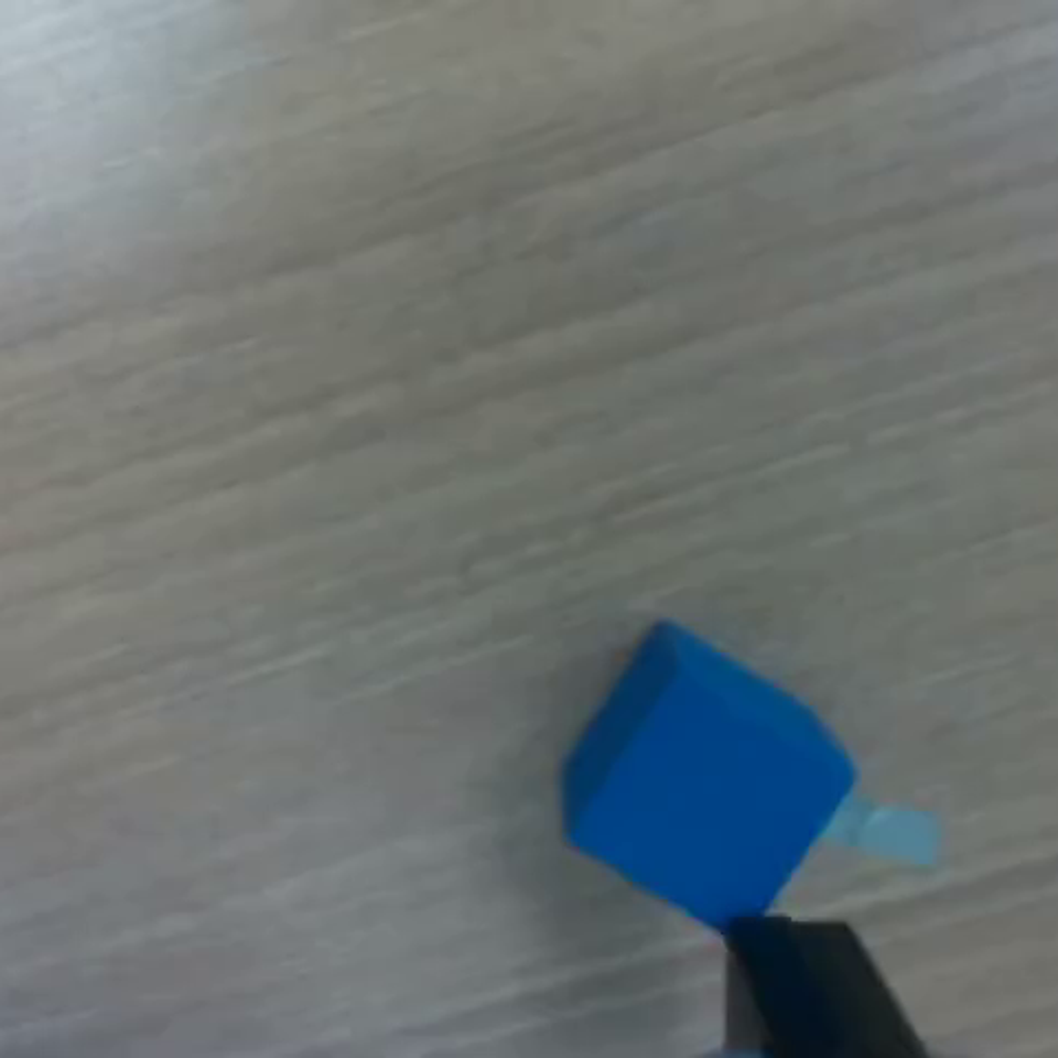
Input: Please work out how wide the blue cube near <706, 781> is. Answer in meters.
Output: roughly 0.032m
